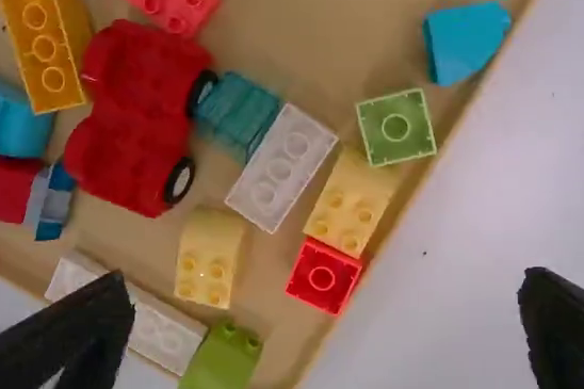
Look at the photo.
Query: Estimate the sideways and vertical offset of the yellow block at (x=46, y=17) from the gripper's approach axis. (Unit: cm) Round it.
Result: In gripper coordinates, pointing the fingers straight at the yellow block at (x=46, y=17) calls for a shift of 14 centimeters to the left and 4 centimeters up.
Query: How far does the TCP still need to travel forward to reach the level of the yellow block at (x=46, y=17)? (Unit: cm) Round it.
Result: Roughly 15 centimeters.
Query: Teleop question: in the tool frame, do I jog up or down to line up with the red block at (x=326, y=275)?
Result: In the gripper's frame, pointing straight at the red block at (x=326, y=275) requires the gripper to move down.
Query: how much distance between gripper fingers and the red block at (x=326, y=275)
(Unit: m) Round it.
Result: I'd put it at 0.13 meters.
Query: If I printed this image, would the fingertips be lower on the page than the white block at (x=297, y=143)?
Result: Yes.
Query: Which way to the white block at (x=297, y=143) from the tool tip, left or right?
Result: Should be left.
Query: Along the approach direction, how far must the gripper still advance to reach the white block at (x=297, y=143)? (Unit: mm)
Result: Looks like 124 millimeters.
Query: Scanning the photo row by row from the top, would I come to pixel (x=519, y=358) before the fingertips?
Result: No.
